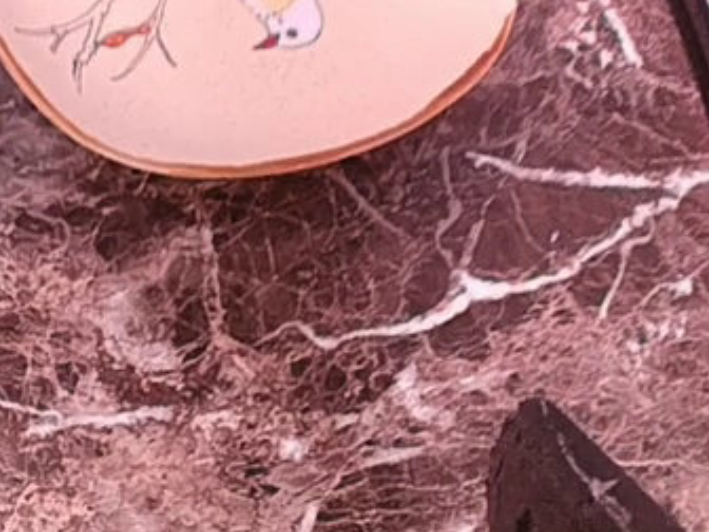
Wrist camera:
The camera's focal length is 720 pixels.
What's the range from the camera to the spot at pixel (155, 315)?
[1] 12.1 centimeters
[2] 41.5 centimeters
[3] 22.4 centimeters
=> 3
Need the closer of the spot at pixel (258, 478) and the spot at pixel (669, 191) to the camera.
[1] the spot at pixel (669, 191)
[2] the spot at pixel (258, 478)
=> 2
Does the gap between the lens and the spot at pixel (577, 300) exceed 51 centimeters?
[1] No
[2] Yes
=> 1
